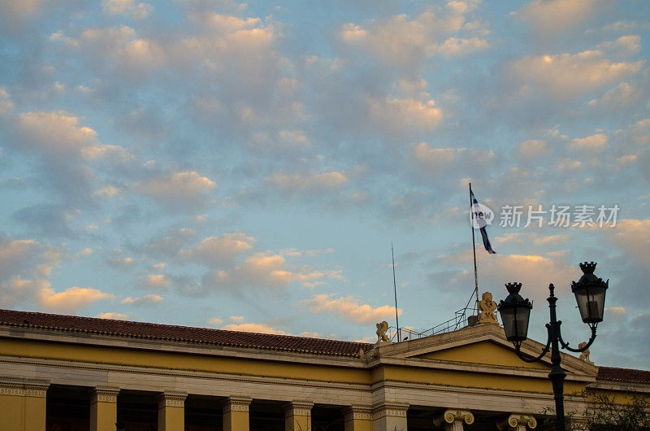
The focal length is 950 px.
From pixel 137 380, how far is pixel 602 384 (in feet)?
74.5

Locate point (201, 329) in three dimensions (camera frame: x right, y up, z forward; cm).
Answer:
(-556, -513, 4266)

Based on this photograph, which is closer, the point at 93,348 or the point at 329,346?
the point at 93,348

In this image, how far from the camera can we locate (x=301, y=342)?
144 ft

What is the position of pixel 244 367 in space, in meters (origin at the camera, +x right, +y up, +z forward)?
(-3.38, -6.36, 39.66)

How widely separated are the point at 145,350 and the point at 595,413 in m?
19.9

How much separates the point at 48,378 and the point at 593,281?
23.8 m

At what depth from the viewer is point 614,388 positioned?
153ft

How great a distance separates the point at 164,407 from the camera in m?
37.6

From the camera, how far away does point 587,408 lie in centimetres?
4466

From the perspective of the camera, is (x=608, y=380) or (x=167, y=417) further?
(x=608, y=380)

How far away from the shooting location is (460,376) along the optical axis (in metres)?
42.8

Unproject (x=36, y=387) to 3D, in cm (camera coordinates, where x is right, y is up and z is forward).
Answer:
(-1070, -637, 3519)

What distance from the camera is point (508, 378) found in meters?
43.8

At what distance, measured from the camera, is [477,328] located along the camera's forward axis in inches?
1705

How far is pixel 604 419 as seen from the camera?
33406 millimetres

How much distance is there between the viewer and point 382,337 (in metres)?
42.3

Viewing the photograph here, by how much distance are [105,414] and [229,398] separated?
524cm

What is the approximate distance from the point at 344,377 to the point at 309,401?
2.04 m

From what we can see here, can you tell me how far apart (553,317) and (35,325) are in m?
22.9

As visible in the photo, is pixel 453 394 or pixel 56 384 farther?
pixel 453 394
